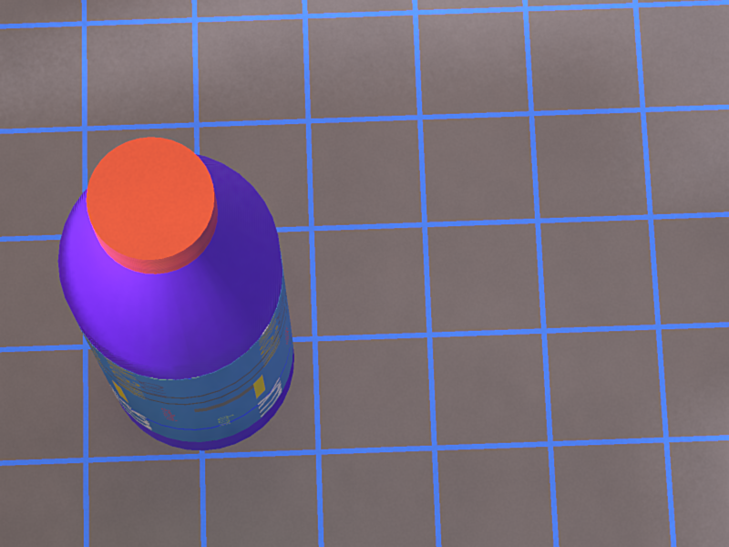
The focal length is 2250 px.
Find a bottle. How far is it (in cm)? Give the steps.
Location: (180, 294)
Opposite edges: (86, 340), (279, 243)
Size in the image = sqrt((279 - 86)^2 + (340 - 243)^2) = 216 px
Real size ≈ 5.5 cm
Depth = focal length * real size / size in the image = 2250 * 5.5 / 216 = 57.3 cm
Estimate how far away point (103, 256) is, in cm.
54.7
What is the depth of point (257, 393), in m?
0.64
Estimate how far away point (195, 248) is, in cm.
52.8
